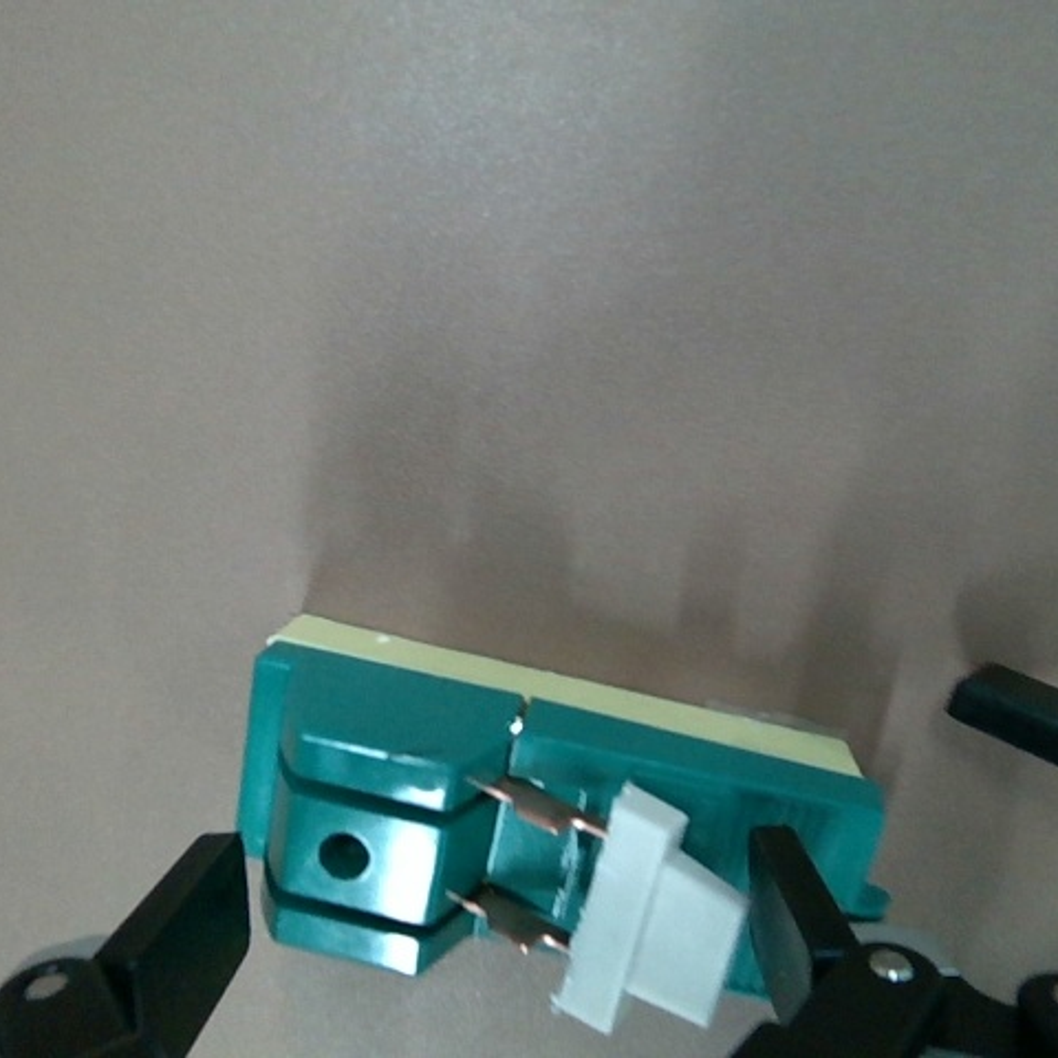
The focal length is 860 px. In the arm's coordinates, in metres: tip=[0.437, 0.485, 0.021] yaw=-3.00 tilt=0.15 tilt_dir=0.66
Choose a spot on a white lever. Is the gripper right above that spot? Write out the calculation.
White lever: pixel (651, 940)
Where the gripper would land: (500, 842)
Gap right in the picture: about 0.030 m
Gap up in the picture: about 0.002 m
Picture right, in the arm's axes = (cos(yaw), sin(yaw)) = (cos(-3.00), sin(-3.00)) = (-0.990, -0.141)
Picture up, in the arm's axes = (-sin(yaw), cos(yaw)) = (0.141, -0.990)
Move = gap right * picture right + gap up * picture up = 0.030 * (-0.990, -0.141) + 0.002 * (0.141, -0.990) = (-0.029, -0.006) m
Goal = tip + move = (0.437, 0.485) + (-0.029, -0.006) = (0.408, 0.479) m
Distance to move = sqrt((-0.029)^2 + (-0.006)^2) = 0.030 m
Lined up (within 0.02 m)? 0.030 >= 0.02, so no
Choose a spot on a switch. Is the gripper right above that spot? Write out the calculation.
Switch: pixel (397, 774)
Where the gripper would land: (500, 842)
Gap right in the picture: about -0.011 m
Gap up in the picture: about 0.026 m
Picture right, in the arm's axes = (cos(yaw), sin(yaw)) = (cos(-3.00), sin(-3.00)) = (-0.990, -0.141)
Picture up, in the arm's axes = (-sin(yaw), cos(yaw)) = (0.141, -0.990)
Move = gap right * picture right + gap up * picture up = -0.011 * (-0.990, -0.141) + 0.026 * (0.141, -0.990) = (0.015, -0.024) m
Goal = tip + move = (0.437, 0.485) + (0.015, -0.024) = (0.452, 0.461) m
Distance to move = sqrt(0.015^2 + (-0.024)^2) = 0.028 m
Lined up (within 0.02 m)? 0.028 >= 0.02, so no
